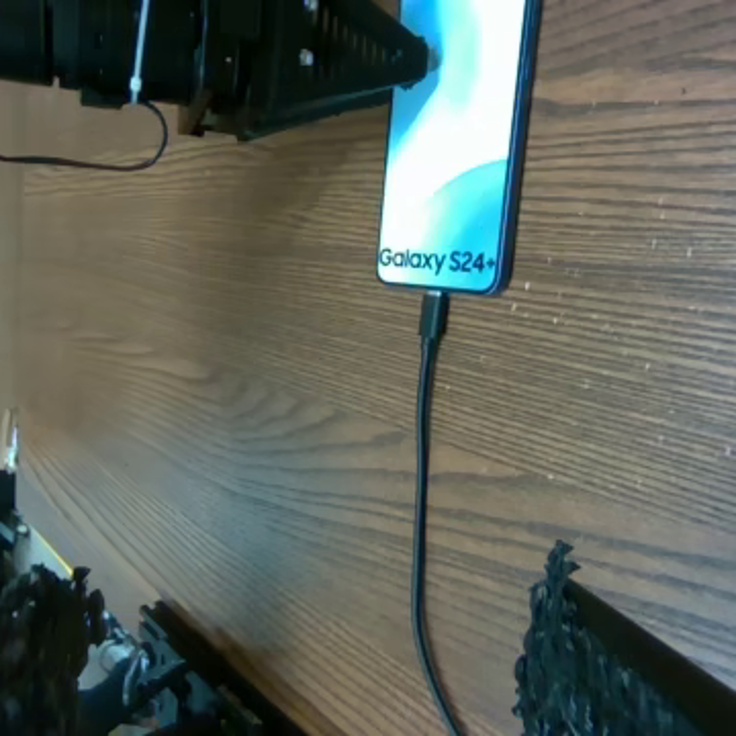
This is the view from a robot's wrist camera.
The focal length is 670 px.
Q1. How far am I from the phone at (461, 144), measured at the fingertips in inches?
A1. 9.8

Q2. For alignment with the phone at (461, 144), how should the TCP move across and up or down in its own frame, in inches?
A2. right 2.5 / up 1.5

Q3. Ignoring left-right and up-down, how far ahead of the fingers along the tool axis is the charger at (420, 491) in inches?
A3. 8.0

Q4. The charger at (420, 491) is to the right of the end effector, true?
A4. yep

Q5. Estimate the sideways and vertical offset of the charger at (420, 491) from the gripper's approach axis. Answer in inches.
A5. right 2.0 / down 4.9

